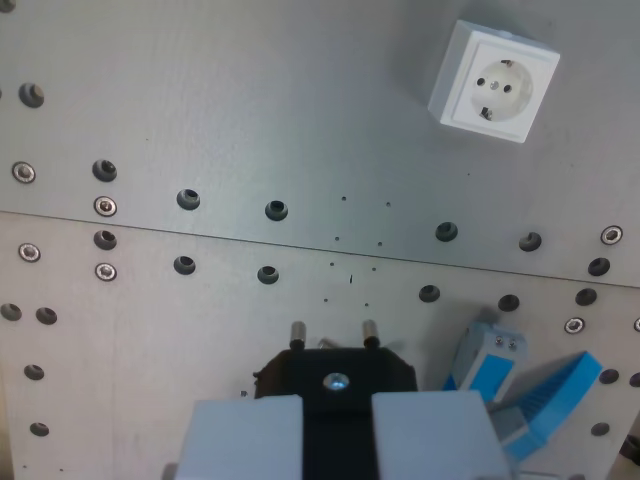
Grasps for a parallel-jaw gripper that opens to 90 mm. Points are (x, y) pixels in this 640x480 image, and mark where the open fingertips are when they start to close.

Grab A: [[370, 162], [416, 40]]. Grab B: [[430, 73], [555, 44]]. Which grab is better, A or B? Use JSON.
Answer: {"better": "B", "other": "misses"}

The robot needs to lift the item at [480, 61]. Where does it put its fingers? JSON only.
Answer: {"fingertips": [[458, 133], [511, 20]]}

